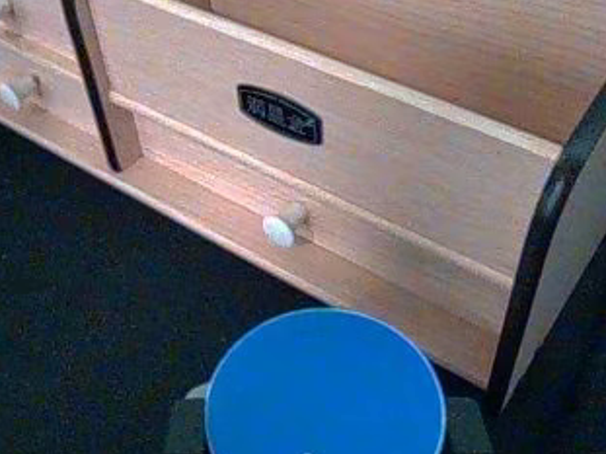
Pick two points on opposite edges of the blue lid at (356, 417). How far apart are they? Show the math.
True span ≈ 4.6 cm
Edge pixels: (207, 417), (445, 417)
Apparent span = 445 - 207 = 238 px
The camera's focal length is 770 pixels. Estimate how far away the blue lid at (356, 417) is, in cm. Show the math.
Depth = focal length * true span / apparent span = 770 * 4.6 / 238 = 14.9 cm
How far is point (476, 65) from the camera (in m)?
0.242
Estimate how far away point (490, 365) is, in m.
0.230
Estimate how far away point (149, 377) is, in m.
0.242
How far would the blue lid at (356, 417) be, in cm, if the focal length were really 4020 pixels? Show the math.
Depth = focal length * true span / apparent span = 4020 * 4.6 / 238 = 77.7 cm
